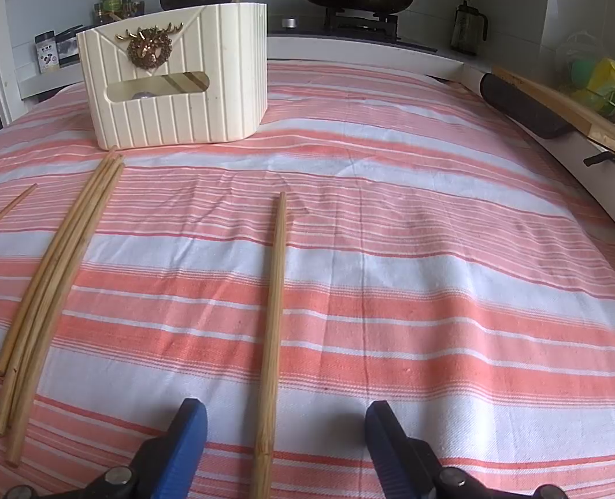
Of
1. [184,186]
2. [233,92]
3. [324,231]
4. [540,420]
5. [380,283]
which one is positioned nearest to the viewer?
[540,420]

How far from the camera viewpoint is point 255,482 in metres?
0.095

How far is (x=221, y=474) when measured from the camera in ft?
0.314

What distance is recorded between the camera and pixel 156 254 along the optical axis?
0.586 ft

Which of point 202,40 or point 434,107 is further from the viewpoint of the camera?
point 434,107

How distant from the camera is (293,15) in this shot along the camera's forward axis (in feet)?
3.393

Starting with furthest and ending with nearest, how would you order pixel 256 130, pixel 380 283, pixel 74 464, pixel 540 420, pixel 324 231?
pixel 256 130 → pixel 324 231 → pixel 380 283 → pixel 540 420 → pixel 74 464

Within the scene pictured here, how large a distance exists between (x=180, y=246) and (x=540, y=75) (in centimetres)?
90.6

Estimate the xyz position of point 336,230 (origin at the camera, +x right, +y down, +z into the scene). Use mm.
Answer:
(16, -11, 200)

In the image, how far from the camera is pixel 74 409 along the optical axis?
0.349 ft

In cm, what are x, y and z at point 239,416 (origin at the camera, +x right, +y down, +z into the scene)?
(-2.4, 5.8, 11.3)

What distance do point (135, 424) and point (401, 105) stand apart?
425 mm

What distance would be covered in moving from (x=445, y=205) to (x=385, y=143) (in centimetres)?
10.0

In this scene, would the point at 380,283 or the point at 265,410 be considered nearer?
the point at 265,410

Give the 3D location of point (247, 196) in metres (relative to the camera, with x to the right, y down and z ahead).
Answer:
(-0.038, -0.035, 0.225)

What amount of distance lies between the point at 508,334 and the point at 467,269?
4.3 cm

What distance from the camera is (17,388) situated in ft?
0.348

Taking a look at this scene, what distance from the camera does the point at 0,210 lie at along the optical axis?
0.728ft

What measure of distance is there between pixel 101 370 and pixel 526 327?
19.8 centimetres

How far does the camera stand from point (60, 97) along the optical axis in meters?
0.542

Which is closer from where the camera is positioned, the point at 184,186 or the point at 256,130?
the point at 184,186

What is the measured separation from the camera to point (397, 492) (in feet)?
0.236

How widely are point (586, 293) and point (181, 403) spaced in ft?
0.778
